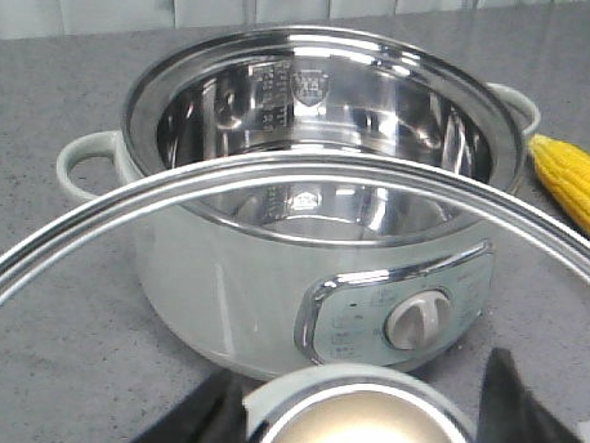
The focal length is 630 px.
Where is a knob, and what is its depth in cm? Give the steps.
Location: (416, 322)
Edge pixels: (393, 346), (444, 295)
Size in pixels = √((444 − 393)² + (346 − 295)²) = 72 px
Real size ≈ 3.9 cm
Distance = focal length × real size / size in pixels = 630 × 3.9 / 72 = 34.1 cm
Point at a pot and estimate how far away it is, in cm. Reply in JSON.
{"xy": [255, 276], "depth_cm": 31.9}
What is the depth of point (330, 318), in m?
0.325
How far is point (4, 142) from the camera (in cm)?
54.7
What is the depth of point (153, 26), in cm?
72.8
